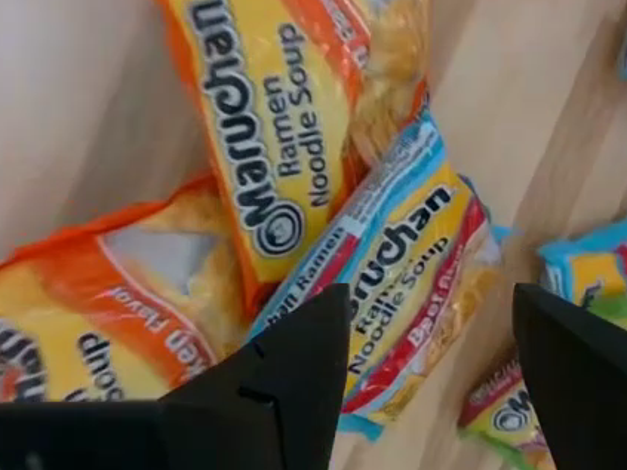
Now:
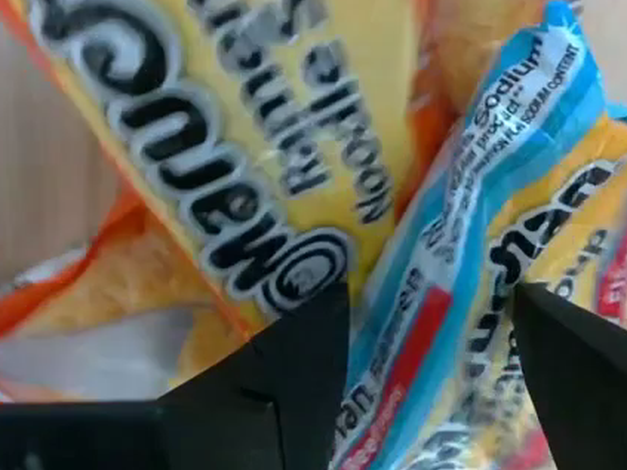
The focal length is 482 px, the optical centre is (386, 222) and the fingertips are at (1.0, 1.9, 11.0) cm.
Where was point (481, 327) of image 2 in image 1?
[369, 267]
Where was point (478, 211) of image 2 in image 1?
[385, 202]
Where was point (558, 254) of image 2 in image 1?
[423, 242]
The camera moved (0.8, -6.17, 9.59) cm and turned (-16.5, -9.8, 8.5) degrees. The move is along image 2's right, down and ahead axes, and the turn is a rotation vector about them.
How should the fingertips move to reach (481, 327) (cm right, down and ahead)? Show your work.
In image 1: (369, 267)
Lens distortion: small
With the camera's turn undone = (369, 267) rotated by (16.5, 9.8, -8.5) degrees = (449, 123)
Shift in y = 123 − 327 = -204 px
Pixels from centre = 123 − 222 = -99 px
Depth = (focal length × move down − pixels from centre × move ahead) ÷ shift = (482 × (-6.17) − (-99) × 9.59) ÷ (-204) = (-2973.94 − (-949.41)) ÷ (-204) = -2024.53 ÷ (-204) = 9.9 cm
Right of the camera = (x − centre x) × depth ÷ focal length = (481 − 386) × 9.9 ÷ 482 = 2.0 cm
Down from the camera = (y − centre y) × depth ÷ focal length = (327 − 222) × 9.9 ÷ 482 = 2.2 cm
Offset = (right, down, depth) − fingertips = (2.0, 2.2, 9.9) − (1.0, 1.9, 11.0) = (1.0, 0.3, -1.1) cm
Between the fingers? yes
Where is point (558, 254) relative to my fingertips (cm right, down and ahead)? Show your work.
In image 1: (423, 242)
Lens distortion: small
With the camera's turn undone = (423, 242) rotated by (16.5, 9.8, -8.5) degrees = (503, 87)
Shift in y = 87 − 254 = -167 px
Pixels from centre = 87 − 222 = -135 px
Depth = (focal length × move down − pixels from centre × move ahead) ÷ shift = (482 × (-6.17) − (-135) × 9.59) ÷ (-167) = (-2973.94 − (-1294.65)) ÷ (-167) = -1679.29 ÷ (-167) = 10.1 cm
Right of the camera = (x − centre x) × depth ÷ focal length = (558 − 386) × 10.1 ÷ 482 = 3.6 cm
Down from the camera = (y − centre y) × depth ÷ focal length = (254 − 222) × 10.1 ÷ 482 = 0.7 cm
Offset = (right, down, depth) − fingertips = (3.6, 0.7, 10.1) − (1.0, 1.9, 11.0) = (2.6, -1.2, -0.9) cm
Between the fingers? maybe
